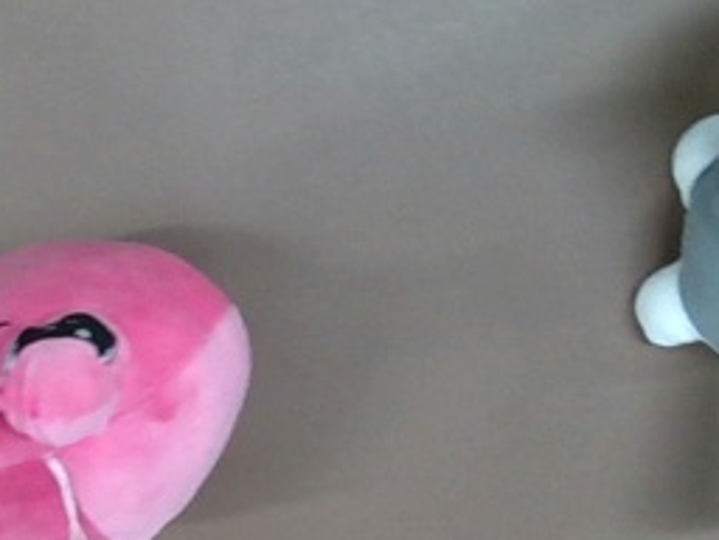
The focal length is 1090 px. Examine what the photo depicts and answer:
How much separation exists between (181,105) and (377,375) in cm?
17.0

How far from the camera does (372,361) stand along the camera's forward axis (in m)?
0.575

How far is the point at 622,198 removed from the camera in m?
0.576

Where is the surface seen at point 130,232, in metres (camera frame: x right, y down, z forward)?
(-0.116, -0.019, 0.551)

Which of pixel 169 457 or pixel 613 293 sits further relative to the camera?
pixel 613 293

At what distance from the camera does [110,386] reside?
1.263ft

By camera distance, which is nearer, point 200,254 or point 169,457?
point 169,457

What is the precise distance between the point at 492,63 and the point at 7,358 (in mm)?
289

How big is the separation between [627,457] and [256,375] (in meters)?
0.203

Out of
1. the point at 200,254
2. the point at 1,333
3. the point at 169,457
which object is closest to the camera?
the point at 1,333

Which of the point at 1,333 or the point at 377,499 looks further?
the point at 377,499

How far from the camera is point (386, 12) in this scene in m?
0.550

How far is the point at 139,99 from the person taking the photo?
54.3cm

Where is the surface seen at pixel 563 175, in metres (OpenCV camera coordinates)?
(0.099, -0.045, 0.571)

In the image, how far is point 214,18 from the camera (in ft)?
1.775

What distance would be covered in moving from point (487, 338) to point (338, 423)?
0.088m

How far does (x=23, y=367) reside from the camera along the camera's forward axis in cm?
37.0

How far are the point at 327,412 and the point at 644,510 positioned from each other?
0.594ft

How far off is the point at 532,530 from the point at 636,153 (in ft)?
0.664

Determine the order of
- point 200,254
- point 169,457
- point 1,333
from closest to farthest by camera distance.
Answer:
point 1,333 → point 169,457 → point 200,254

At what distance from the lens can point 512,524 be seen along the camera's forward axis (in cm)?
59.7

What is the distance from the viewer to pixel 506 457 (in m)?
0.591

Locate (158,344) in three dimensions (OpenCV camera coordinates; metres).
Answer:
(-0.082, 0.030, 0.438)
